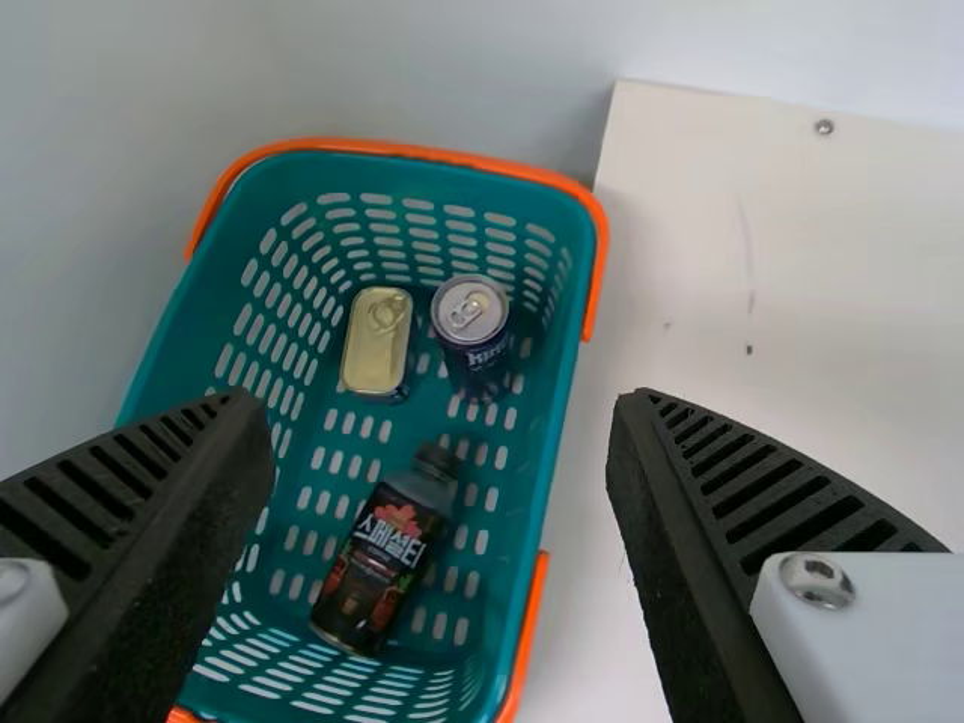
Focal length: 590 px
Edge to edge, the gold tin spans 5.4 cm.
